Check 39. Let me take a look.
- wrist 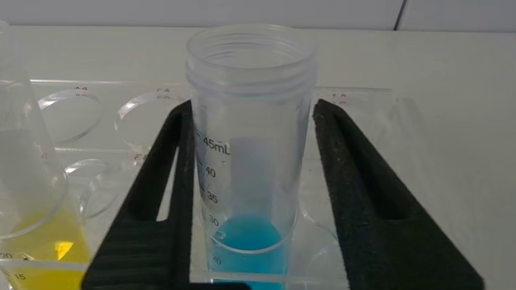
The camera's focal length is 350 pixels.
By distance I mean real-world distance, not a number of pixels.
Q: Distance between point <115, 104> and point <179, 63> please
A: 62 millimetres
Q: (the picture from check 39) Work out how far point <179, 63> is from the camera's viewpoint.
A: 276 millimetres
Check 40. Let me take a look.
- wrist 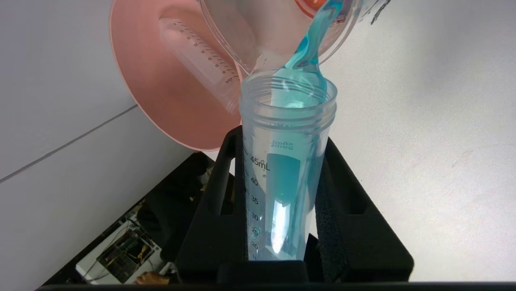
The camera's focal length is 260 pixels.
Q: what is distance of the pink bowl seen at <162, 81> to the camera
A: 277 millimetres
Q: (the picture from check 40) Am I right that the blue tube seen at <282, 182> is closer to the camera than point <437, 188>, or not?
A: yep
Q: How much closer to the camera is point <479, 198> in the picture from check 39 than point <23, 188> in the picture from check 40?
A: 121 millimetres
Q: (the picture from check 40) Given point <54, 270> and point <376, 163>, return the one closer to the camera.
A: point <376, 163>
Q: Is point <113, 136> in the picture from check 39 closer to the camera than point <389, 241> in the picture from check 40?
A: nope
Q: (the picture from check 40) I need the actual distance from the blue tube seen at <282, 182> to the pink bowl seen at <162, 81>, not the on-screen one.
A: 226 millimetres
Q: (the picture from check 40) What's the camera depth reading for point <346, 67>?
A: 223 millimetres
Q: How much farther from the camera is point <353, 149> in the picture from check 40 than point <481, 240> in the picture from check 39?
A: 73 millimetres
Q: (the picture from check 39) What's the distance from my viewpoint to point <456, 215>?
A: 201 millimetres
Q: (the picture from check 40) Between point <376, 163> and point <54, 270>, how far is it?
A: 632 millimetres
